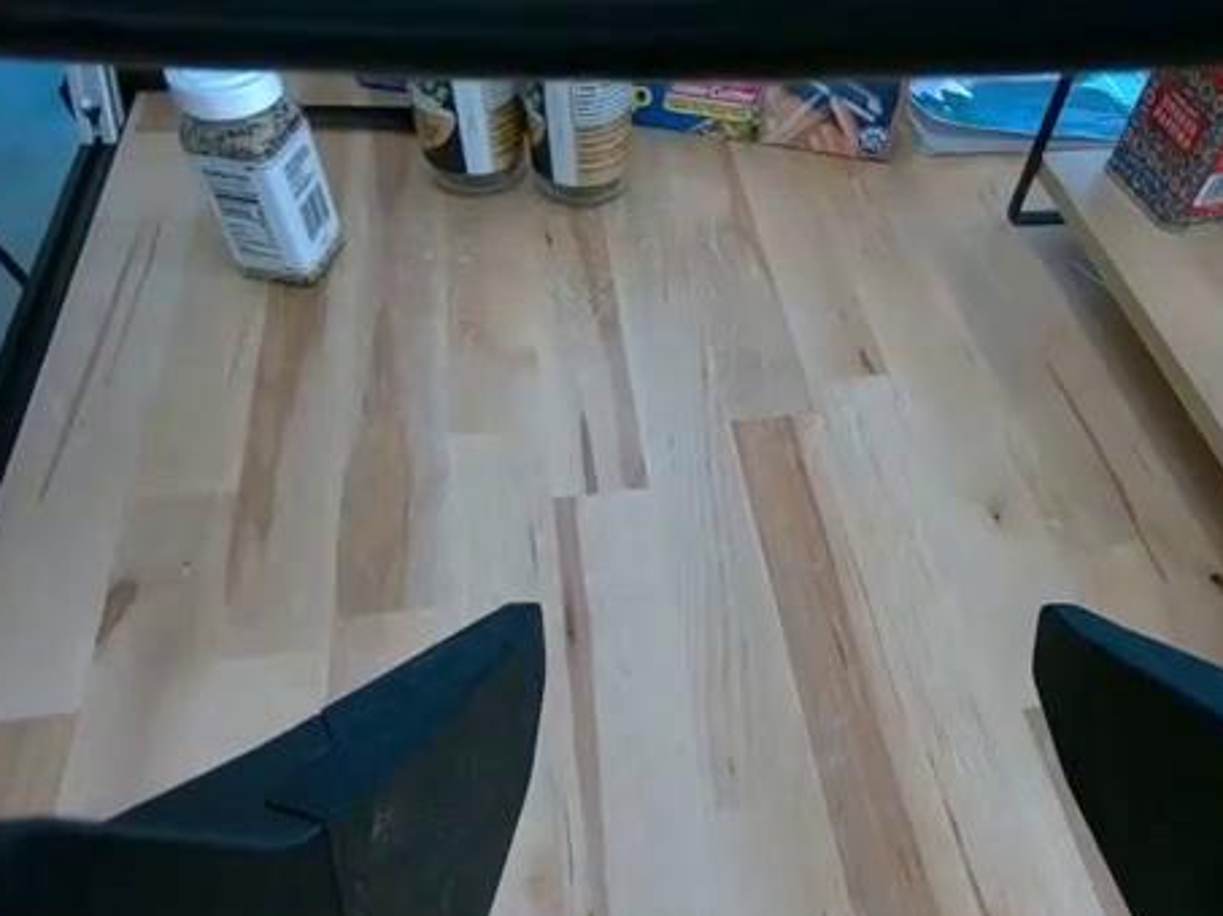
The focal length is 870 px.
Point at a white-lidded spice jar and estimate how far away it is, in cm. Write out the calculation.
Pixel: (249, 147)
Edges: (209, 190), (312, 142)
Size in pixels = sqrt((312 - 209)^2 + (190 - 142)^2) = 114 px
True size ≈ 5.2 cm
Distance from the camera = focal length * true size / size in pixels = 870 * 5.2 / 114 = 39.7 cm
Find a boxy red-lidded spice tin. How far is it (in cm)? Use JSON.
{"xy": [1216, 112], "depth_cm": 41.8}
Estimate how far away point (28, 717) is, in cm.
31.5
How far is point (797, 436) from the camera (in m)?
0.419
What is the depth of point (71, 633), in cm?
33.5
